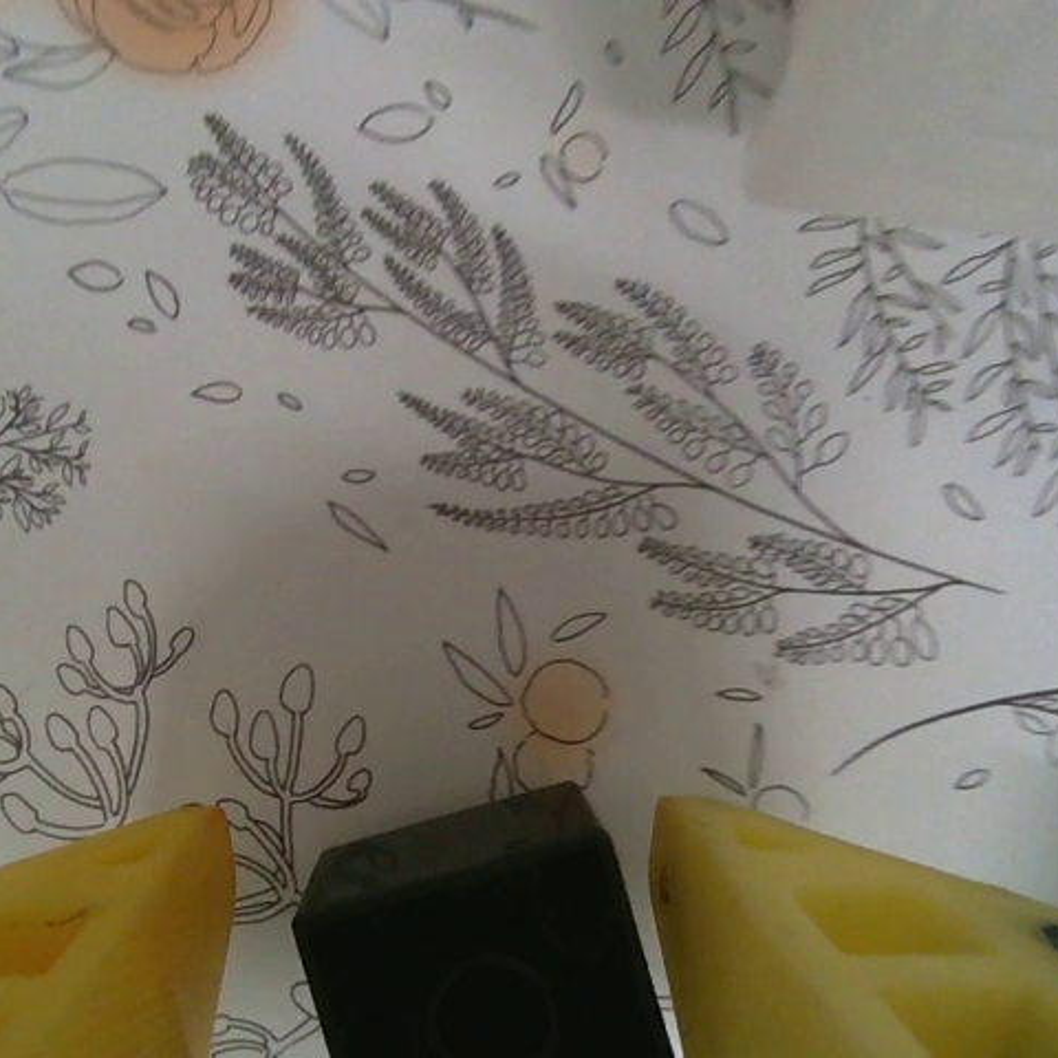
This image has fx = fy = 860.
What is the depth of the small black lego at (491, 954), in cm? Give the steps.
Actual size: about 3.3 cm
Edges: (315, 1004), (631, 915)
Apparent size = sqrt((631 - 315)^2 + (1004 - 915)^2) = 328 px
Distance from the camera = focal length * actual size / apparent size = 860 * 3.3 / 328 = 8.7 cm
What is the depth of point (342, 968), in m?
0.085
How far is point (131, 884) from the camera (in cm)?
7.3
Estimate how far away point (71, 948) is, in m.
0.064
